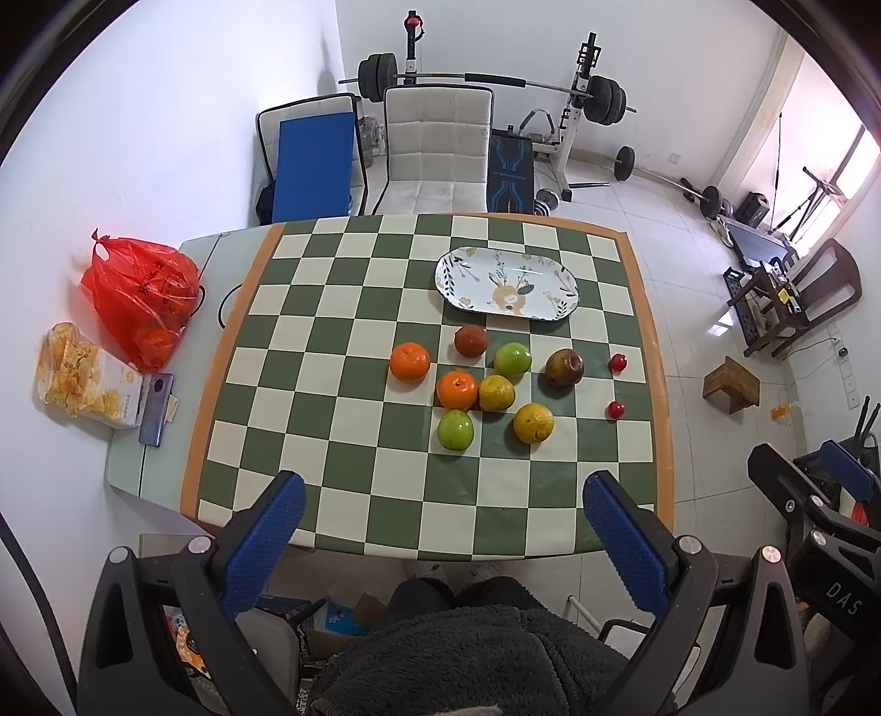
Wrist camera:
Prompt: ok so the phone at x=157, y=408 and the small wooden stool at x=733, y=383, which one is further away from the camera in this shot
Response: small wooden stool

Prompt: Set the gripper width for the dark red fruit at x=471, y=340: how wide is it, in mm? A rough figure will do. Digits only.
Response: 57

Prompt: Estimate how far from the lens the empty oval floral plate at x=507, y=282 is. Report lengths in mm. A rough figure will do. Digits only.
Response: 640

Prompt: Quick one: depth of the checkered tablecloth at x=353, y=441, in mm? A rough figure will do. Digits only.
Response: 523

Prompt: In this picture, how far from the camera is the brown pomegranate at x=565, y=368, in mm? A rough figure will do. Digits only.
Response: 518

